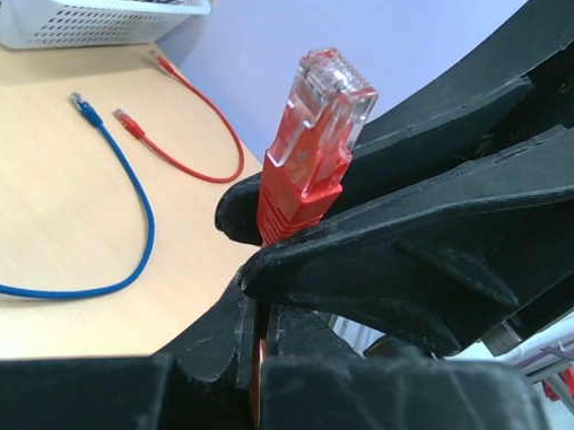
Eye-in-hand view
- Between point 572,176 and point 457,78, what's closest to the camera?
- Point 572,176 is in front.
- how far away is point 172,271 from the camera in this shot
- Roughly 452 mm.
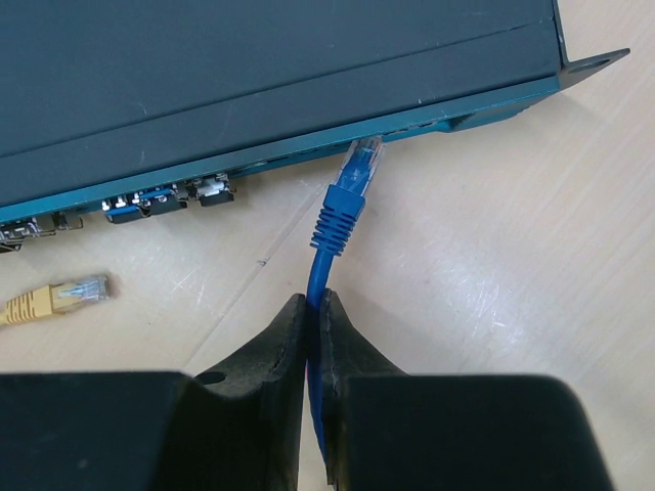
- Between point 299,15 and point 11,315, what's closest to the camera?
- Point 299,15 is in front.
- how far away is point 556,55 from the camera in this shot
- Roughly 121 mm.
